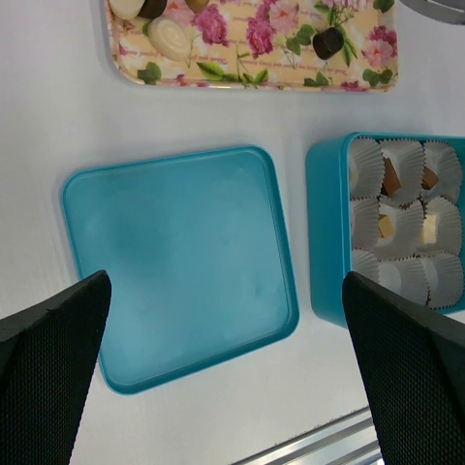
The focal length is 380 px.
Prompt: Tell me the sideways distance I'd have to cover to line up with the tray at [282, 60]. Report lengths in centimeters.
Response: 5.1 cm to the right.

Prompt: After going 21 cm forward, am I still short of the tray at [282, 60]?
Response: Yes.

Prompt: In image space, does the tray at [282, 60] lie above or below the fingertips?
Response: Above.

